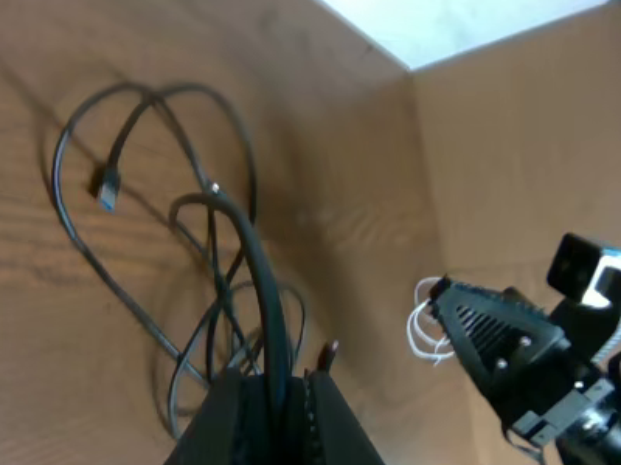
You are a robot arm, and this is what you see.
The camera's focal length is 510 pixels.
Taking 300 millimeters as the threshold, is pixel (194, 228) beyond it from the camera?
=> yes
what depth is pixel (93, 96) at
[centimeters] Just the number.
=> 33.6
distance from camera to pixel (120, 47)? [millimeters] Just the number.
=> 364
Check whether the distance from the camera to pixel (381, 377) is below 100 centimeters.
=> yes
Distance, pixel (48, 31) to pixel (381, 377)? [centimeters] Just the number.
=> 54.2
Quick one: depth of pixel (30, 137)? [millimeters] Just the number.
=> 289
